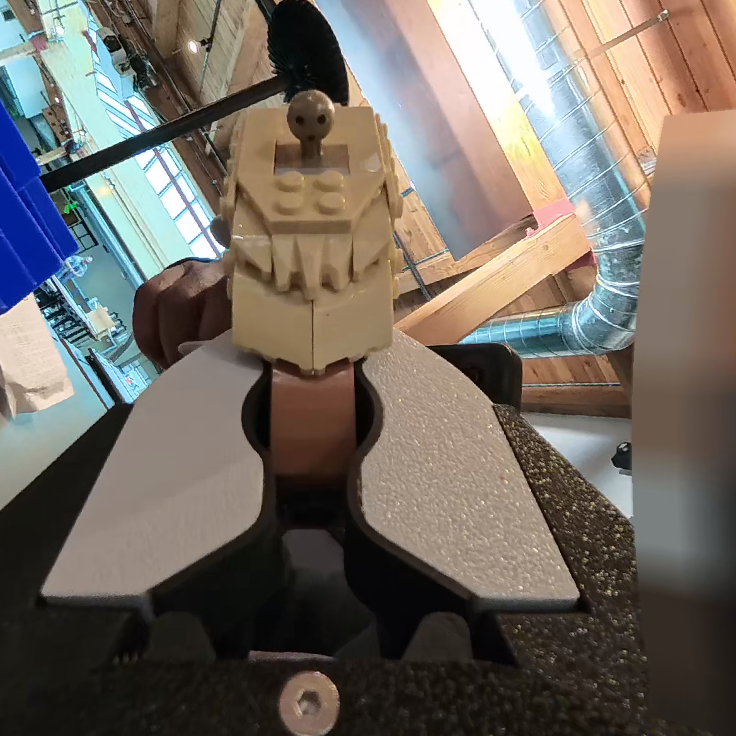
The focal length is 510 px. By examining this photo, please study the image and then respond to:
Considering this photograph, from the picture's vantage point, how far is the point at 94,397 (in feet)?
3.939

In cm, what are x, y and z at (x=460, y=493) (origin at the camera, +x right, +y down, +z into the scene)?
(1.3, 1.9, 7.9)

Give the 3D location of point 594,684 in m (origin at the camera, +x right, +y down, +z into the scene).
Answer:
(0.024, 0.034, 0.058)

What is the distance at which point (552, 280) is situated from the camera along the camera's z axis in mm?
3184

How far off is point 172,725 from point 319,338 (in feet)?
0.216

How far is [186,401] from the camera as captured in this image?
0.091m

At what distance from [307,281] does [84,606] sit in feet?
0.207

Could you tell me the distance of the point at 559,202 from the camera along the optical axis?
7.879ft

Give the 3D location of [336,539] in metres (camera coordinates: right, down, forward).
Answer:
(-0.029, 0.147, 0.437)

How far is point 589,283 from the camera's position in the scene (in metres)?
2.612

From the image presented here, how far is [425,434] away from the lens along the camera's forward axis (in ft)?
0.291

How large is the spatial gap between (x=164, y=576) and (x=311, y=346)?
4.9cm

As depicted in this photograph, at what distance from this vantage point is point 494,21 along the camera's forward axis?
6.087ft

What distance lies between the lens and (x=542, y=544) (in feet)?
0.237

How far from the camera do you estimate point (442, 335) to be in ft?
6.659
